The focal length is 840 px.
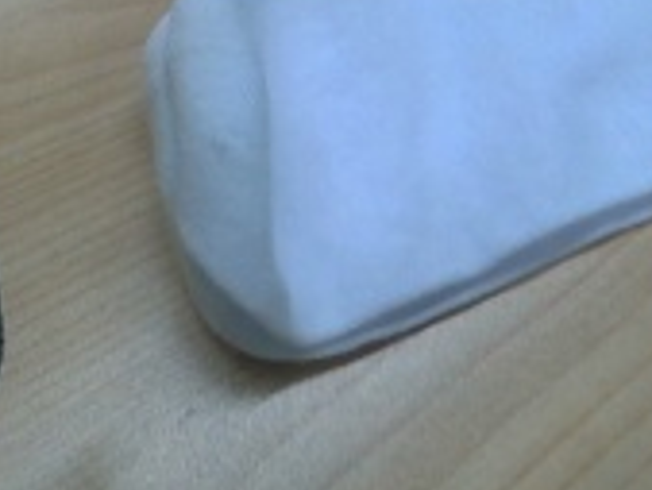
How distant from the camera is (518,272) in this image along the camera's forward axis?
0.167 meters

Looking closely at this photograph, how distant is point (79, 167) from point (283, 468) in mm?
72

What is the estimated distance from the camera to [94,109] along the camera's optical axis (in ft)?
0.571

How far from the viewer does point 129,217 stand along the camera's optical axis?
163 mm

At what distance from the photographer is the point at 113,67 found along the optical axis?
180 mm

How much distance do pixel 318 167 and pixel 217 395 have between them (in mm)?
47

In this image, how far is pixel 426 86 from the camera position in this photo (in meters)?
0.176

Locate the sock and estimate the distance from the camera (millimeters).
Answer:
(545, 129), 174 millimeters

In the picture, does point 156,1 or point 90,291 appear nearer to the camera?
point 90,291

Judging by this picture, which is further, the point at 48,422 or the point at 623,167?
the point at 623,167

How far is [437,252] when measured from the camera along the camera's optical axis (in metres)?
0.159

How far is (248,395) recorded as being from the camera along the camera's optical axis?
15.0 centimetres

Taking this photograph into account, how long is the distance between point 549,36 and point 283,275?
0.276ft

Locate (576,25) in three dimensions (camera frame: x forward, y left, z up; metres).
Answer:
(0.188, -0.056, 0.049)

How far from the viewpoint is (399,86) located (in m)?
0.175

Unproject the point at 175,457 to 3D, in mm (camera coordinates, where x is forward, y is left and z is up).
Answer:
(144, 26, -37)

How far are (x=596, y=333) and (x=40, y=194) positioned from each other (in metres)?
0.112

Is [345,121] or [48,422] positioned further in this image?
[345,121]
